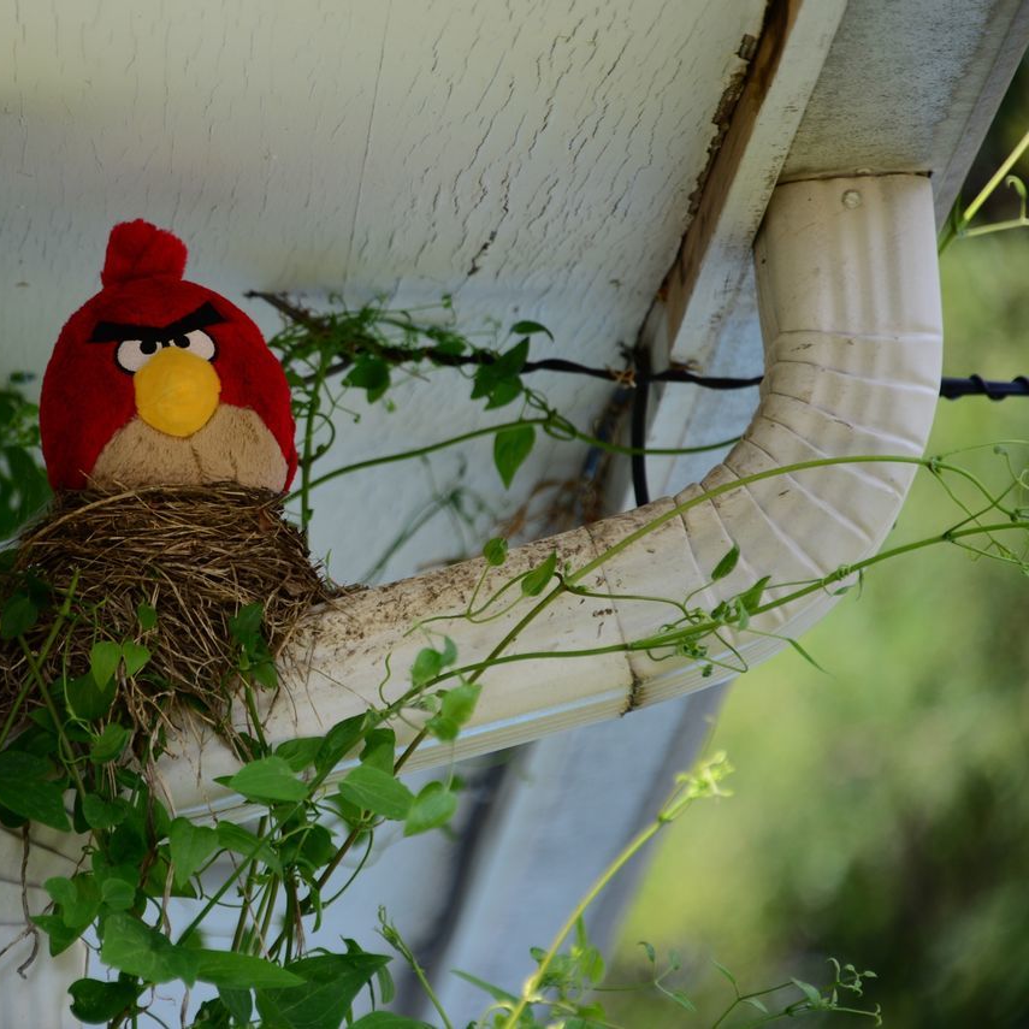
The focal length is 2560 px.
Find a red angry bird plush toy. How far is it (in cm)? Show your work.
Pixel: (164, 380)
Edge pixels: (93, 297), (268, 489)
Size in pixels = sqrt((268 - 93)^2 + (489 - 297)^2) = 260 px
True size: about 11.5 cm
Depth = focal length * true size / size in pixels = 2560 * 11.5 / 260 = 113.2 cm
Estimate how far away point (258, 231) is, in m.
1.227
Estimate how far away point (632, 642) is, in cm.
108.7
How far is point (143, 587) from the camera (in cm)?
109.5
